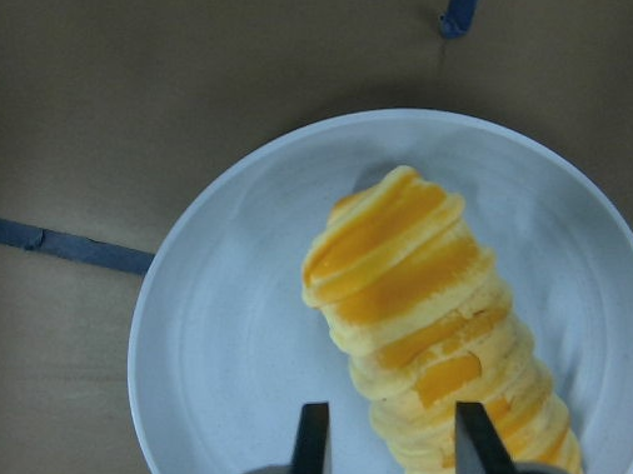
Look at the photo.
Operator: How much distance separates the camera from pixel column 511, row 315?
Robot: 0.200 m
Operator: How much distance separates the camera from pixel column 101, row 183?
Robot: 0.229 m
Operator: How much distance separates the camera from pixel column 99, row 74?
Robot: 0.221 m
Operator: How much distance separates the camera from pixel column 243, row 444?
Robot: 0.245 m
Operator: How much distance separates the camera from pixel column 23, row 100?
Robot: 0.223 m
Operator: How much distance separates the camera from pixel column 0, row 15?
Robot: 0.217 m
